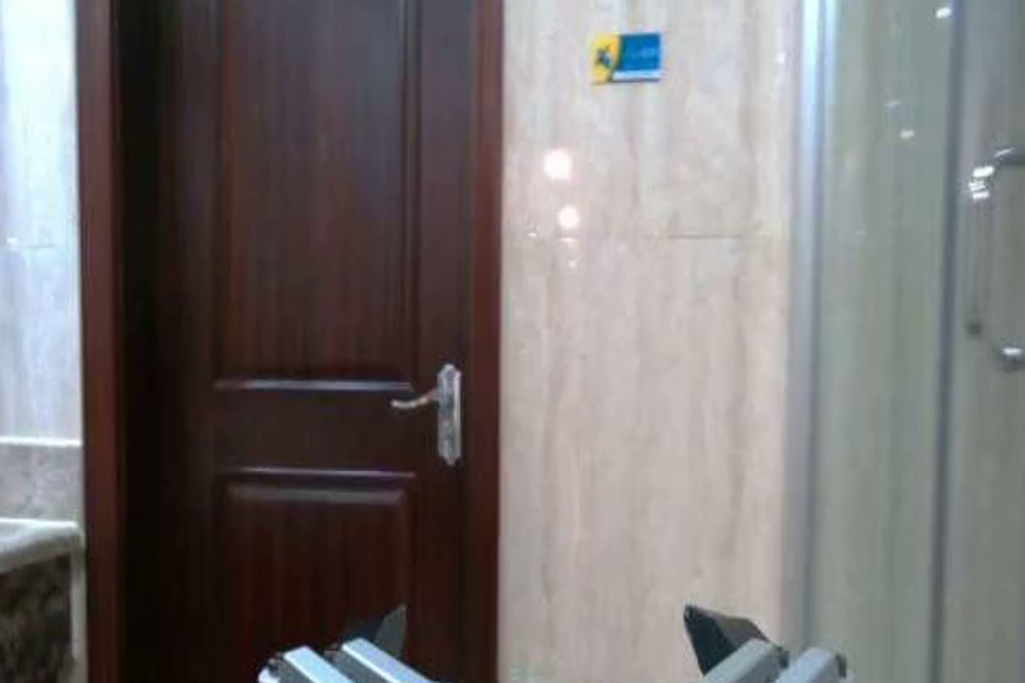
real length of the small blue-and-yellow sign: 12.6 centimetres
